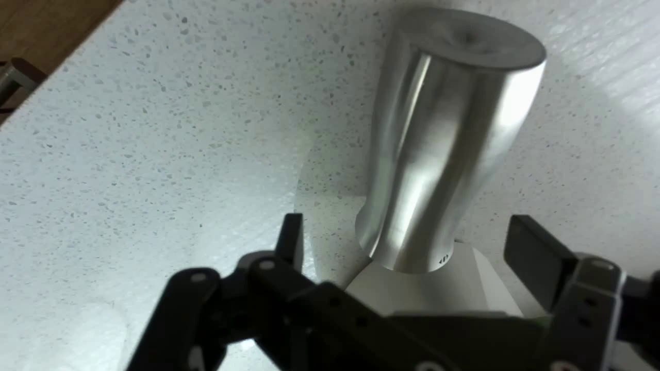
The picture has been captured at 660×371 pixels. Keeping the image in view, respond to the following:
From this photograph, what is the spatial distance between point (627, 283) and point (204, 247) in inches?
12.40

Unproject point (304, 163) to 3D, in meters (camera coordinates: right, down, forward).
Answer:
(-0.022, -0.019, 0.298)

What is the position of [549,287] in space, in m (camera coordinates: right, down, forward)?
(0.075, 0.035, 0.131)

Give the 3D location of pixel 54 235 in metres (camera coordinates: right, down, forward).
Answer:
(-0.230, 0.040, 0.313)

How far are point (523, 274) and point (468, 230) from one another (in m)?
0.24

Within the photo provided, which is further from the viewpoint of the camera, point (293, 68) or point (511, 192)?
point (511, 192)

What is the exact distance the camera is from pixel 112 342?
17.35 inches

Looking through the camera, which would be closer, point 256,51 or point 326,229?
point 256,51

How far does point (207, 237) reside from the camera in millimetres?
341

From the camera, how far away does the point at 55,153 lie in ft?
0.86

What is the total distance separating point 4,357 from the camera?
1.418 ft

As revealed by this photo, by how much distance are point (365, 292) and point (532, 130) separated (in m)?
0.21

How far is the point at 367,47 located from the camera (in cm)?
23.9

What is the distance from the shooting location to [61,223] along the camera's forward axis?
305 millimetres

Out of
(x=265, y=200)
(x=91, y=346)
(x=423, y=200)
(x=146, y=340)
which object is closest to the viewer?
(x=146, y=340)

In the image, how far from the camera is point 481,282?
1.099 ft

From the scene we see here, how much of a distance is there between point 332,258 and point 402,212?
0.18 metres

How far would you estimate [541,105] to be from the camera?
0.943 feet

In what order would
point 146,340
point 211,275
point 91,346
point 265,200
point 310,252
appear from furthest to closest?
point 91,346, point 310,252, point 265,200, point 211,275, point 146,340

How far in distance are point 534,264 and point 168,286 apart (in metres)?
0.12

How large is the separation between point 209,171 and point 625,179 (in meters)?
0.38

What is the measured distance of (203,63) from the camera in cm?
23.2
